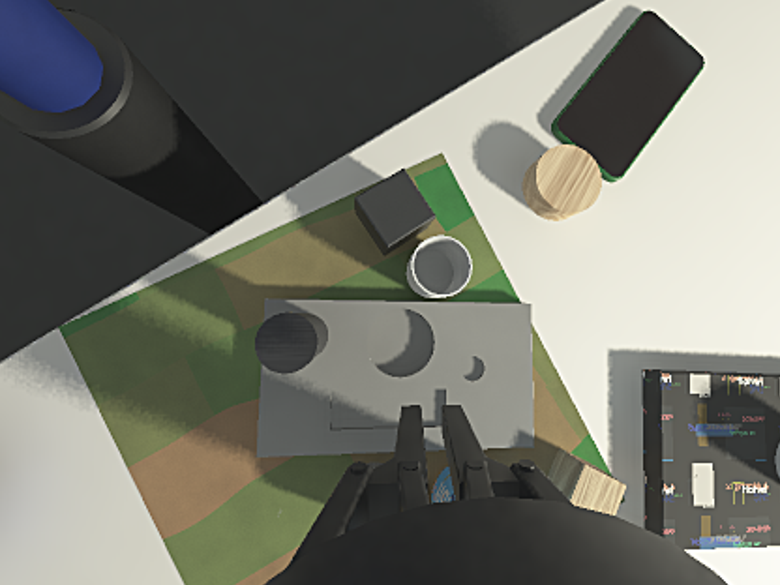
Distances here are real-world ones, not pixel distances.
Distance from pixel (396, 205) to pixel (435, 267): 6.0 centimetres
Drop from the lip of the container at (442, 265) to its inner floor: 3.9 centimetres
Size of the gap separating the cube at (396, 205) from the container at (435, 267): 1.0 centimetres
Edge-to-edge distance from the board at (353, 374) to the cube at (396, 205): 3.3 centimetres
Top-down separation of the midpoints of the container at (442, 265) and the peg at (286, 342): 9.9 centimetres
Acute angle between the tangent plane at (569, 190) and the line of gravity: 90°
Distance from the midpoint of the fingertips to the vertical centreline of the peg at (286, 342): 7.4 centimetres
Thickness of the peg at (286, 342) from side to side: 3.1 centimetres
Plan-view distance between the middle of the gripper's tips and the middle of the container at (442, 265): 7.9 centimetres
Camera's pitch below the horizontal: 85°
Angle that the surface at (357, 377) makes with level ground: 0°
